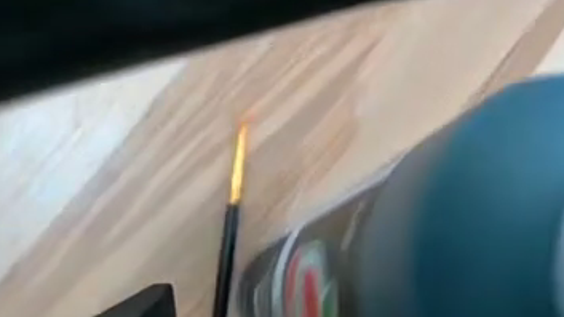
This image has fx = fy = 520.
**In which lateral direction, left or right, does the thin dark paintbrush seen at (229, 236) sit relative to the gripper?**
left

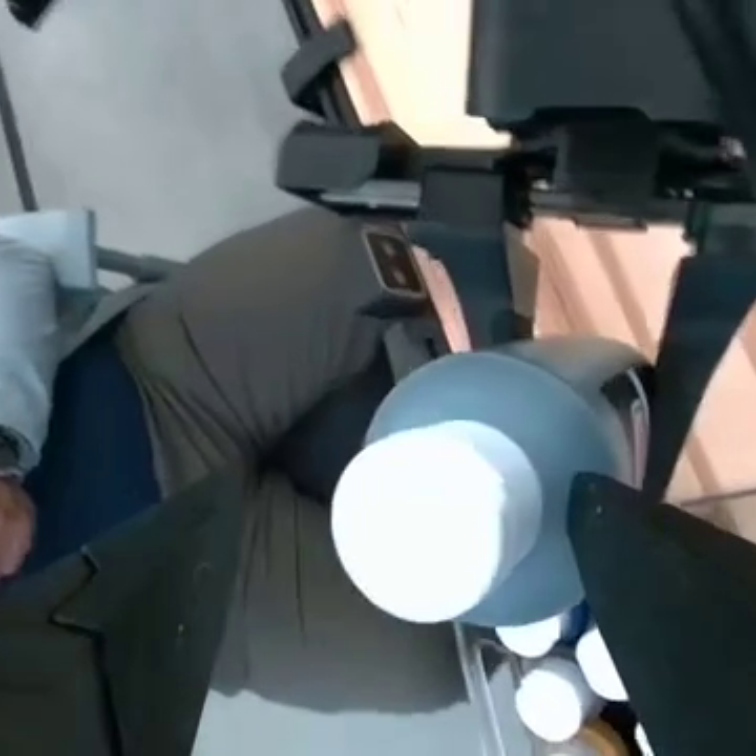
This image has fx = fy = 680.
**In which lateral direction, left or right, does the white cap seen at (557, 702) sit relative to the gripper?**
right

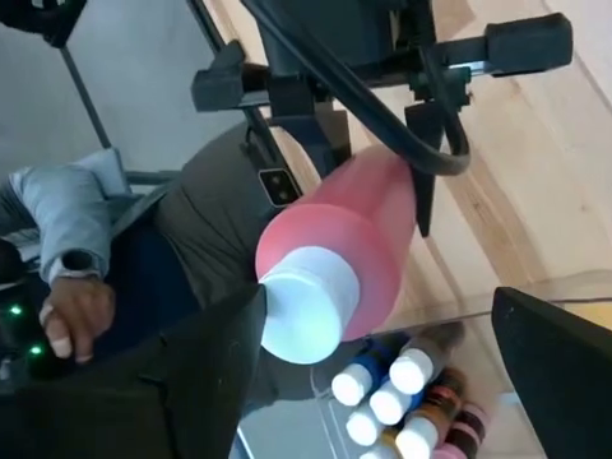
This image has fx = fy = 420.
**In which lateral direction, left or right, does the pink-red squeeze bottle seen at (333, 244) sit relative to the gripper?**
left

